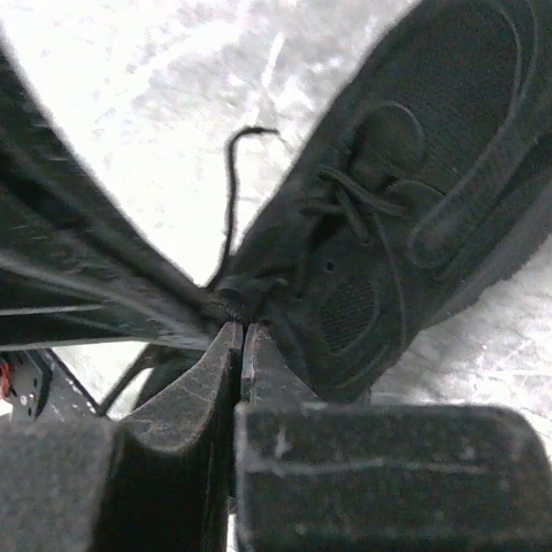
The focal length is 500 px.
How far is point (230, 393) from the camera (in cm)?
9.3
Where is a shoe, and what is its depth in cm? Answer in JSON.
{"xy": [420, 201], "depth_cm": 16.7}
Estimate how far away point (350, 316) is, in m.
0.177
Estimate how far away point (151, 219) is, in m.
0.361
